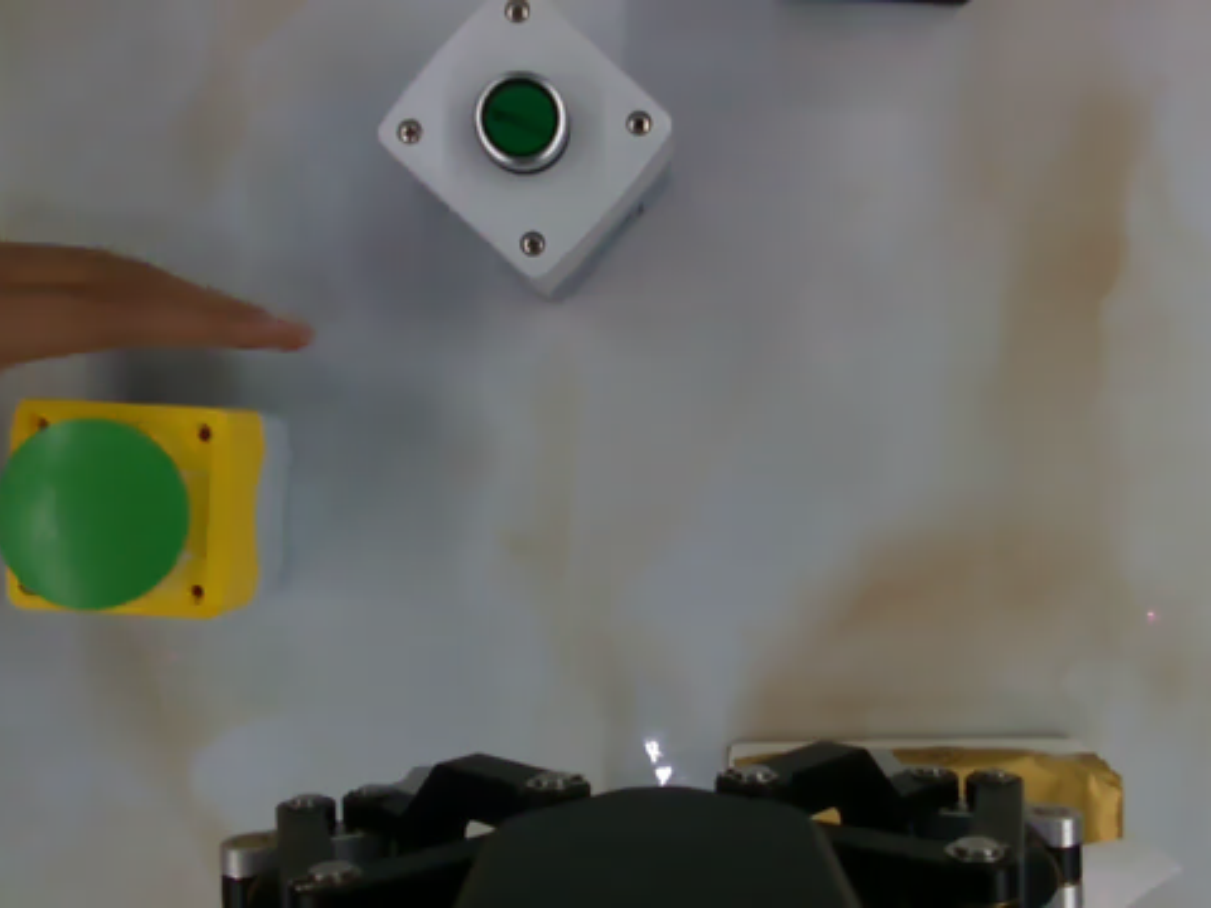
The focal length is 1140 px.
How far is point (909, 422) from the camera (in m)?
0.447
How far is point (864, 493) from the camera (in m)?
0.447
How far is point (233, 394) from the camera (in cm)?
44.4
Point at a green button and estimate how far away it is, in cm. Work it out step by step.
Location: (92, 508)
Edges: (90, 419), (90, 609)
Size in pixels = 609 - 419 = 190 px
Actual size: about 5.6 cm
Depth = focal length * actual size / size in pixels = 1140 * 5.6 / 190 = 33.6 cm
